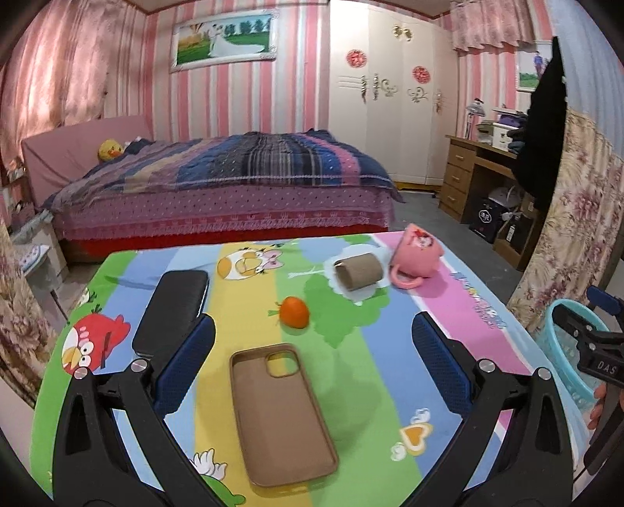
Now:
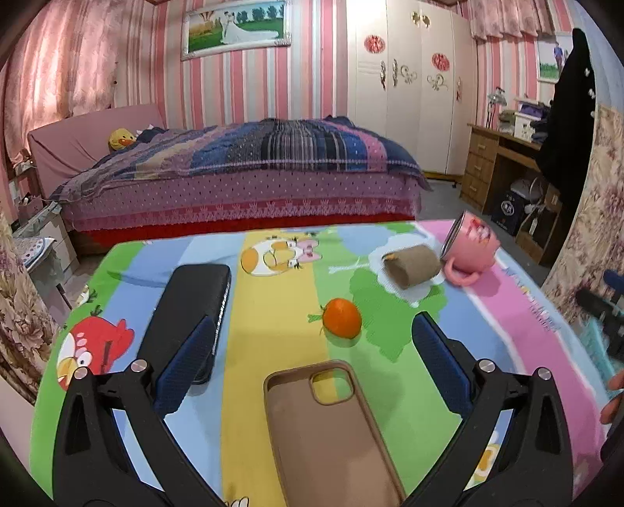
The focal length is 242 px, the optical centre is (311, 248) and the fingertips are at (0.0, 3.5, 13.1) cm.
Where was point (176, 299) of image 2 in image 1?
[164, 299]
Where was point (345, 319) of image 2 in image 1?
[296, 313]
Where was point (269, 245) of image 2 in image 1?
[241, 254]
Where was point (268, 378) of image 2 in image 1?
[233, 355]
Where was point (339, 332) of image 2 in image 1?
[290, 323]
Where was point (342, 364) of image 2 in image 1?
[291, 347]
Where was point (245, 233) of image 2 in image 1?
[221, 245]
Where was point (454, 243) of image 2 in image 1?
[399, 251]
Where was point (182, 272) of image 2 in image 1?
[169, 277]
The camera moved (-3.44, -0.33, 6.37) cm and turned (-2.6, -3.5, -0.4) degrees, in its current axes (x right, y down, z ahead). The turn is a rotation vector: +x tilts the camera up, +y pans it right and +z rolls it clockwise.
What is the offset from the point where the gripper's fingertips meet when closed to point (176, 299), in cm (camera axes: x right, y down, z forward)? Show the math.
Match in image 1: (164, 299)
Lens distortion: too large to triangulate
Depth ≈ 23.2 cm
Right of the camera ≈ -15.0 cm
Down from the camera ≈ 5.6 cm
From the fingertips = (right, down, depth) − fingertips = (-15.0, 5.6, 23.2) − (0.0, 3.5, 13.1) = (-15.0, 2.1, 10.1) cm
Between the fingers? no
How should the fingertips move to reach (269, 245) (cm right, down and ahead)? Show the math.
Match in image 1: (241, 254)
Lens distortion: too large to triangulate
Depth ≈ 33.3 cm
Right of the camera = (x − centre x) × depth ÷ focal length = (269 − 311) × 33.3 ÷ 242 = -5.8 cm
Down from the camera = (y − centre y) × depth ÷ focal length = (245 − 248) × 33.3 ÷ 242 = -0.4 cm
From the fingertips = (right, down, depth) − fingertips = (-5.8, -0.4, 33.3) − (0.0, 3.5, 13.1) = (-5.8, -3.9, 20.2) cm
Between the fingers? no
